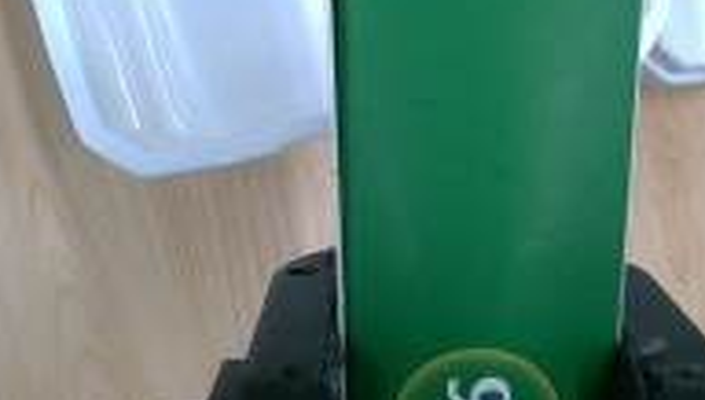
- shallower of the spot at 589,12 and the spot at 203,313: the spot at 589,12
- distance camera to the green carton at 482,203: 8.0 cm
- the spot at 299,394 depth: 7.5 cm
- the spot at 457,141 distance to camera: 7.9 cm
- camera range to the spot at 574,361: 8.1 cm
